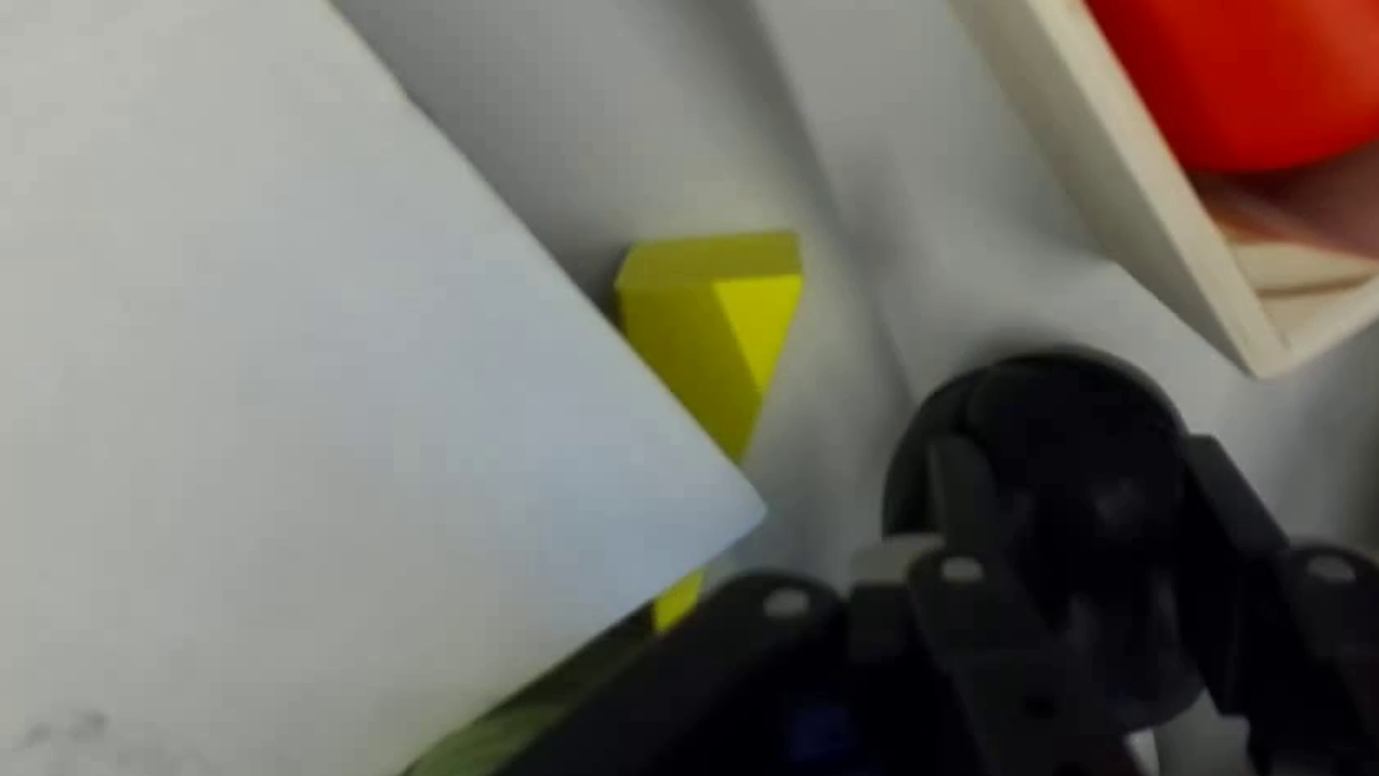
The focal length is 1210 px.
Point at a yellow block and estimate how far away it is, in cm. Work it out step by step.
Pixel: (705, 290)
Edges: (618, 296), (780, 352)
Span in the image = √((780 − 618)² + (352 − 296)²) = 171 px
Physical span ≈ 2.3 cm
Distance from the camera = focal length × physical span ÷ span in the image = 1210 × 2.3 ÷ 171 = 16.3 cm
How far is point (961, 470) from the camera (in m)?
0.154
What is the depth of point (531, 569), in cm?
15.3
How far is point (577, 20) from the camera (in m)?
0.173
